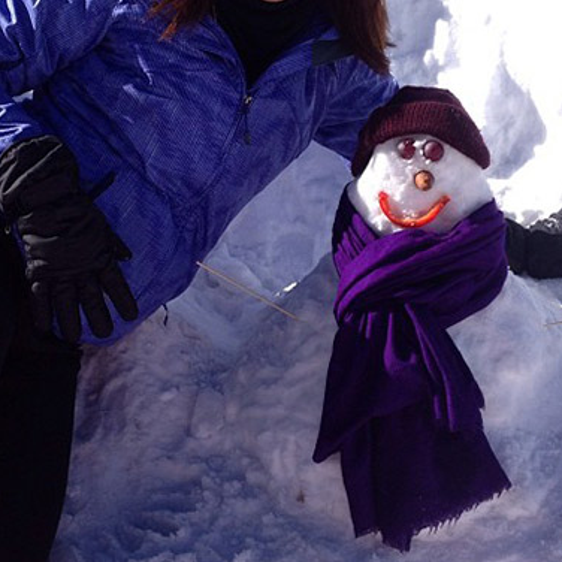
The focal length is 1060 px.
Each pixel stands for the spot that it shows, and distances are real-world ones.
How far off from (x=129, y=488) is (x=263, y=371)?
436mm

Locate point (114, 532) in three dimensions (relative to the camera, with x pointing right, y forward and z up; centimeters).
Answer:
(-39, 245, -58)

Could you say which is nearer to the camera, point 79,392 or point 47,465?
point 47,465

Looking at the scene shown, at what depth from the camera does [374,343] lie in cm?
228

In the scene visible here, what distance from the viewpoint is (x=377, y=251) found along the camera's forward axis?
228 cm

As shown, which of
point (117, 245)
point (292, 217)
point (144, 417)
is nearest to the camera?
point (117, 245)

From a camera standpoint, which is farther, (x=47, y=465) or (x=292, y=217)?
(x=292, y=217)

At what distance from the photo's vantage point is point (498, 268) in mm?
2367

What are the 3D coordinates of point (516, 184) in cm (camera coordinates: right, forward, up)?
(84, 376, 34)

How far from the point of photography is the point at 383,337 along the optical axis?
89.5 inches

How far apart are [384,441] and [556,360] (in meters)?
0.56

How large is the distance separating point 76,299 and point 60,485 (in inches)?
16.2

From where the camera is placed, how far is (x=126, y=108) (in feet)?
7.57

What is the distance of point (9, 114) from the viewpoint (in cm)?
216

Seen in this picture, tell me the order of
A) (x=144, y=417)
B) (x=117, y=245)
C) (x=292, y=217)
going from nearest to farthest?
1. (x=117, y=245)
2. (x=144, y=417)
3. (x=292, y=217)

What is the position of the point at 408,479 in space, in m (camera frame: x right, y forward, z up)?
(0.27, 2.27, -0.42)

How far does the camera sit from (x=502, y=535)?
238 cm

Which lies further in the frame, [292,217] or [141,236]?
[292,217]

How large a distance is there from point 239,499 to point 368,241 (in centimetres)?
69

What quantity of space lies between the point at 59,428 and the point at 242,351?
0.57m

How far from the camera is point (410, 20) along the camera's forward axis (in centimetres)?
422

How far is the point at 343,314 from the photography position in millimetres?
2354

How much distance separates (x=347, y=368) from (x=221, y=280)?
1.05 metres
